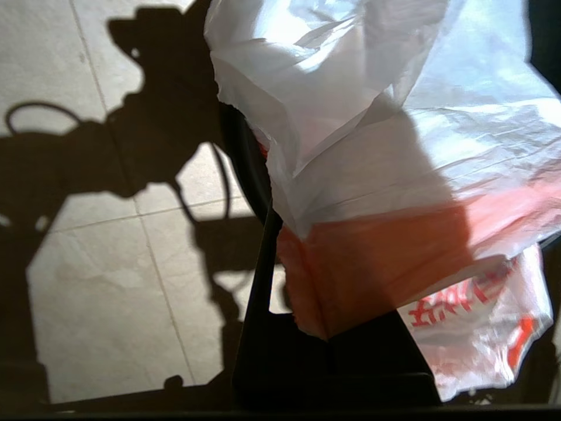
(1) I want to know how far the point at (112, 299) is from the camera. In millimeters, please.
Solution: 529mm.
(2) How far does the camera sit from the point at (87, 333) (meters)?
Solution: 0.545m.
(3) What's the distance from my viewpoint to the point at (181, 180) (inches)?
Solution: 18.9in.
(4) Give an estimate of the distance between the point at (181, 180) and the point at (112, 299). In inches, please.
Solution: 8.1in.
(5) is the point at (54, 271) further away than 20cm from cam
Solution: Yes.
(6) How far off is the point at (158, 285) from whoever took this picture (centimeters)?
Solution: 53.3cm.
